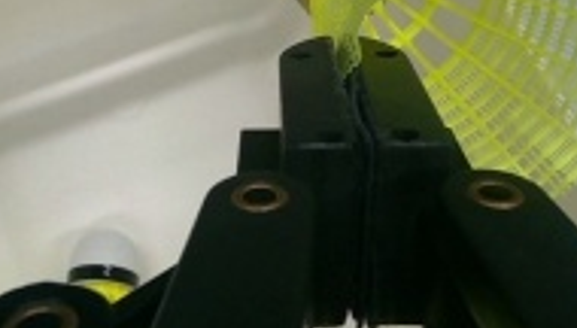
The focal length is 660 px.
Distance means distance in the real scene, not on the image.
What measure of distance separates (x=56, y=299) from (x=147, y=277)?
8.18 inches

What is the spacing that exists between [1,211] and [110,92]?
65mm

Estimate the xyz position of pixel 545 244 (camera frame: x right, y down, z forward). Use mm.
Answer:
(27, 8, 70)

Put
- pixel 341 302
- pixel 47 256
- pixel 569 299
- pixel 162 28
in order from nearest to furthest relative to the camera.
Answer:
1. pixel 569 299
2. pixel 341 302
3. pixel 47 256
4. pixel 162 28

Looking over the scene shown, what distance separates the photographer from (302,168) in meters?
0.087

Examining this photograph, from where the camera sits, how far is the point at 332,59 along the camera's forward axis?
116 millimetres

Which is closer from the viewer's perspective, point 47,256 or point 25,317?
point 25,317

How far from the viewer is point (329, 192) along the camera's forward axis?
0.088 m

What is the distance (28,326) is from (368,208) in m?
0.044

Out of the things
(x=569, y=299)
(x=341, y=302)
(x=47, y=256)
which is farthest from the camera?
(x=47, y=256)

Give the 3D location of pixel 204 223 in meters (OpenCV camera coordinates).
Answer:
(-0.009, 0.007, 0.075)

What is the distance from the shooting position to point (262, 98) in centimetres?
29.0

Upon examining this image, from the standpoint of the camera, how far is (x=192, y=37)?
0.291 m

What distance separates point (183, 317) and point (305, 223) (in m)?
0.019

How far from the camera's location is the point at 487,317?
0.068m

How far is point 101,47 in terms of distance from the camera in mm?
283

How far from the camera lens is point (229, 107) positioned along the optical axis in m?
0.287

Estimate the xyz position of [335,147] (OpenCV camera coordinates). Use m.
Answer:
(0.006, -0.002, 0.086)

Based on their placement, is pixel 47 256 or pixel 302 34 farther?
pixel 302 34

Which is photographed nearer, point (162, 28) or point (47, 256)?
point (47, 256)

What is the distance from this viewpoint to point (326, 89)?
100mm

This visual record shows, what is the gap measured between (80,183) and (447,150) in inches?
8.51
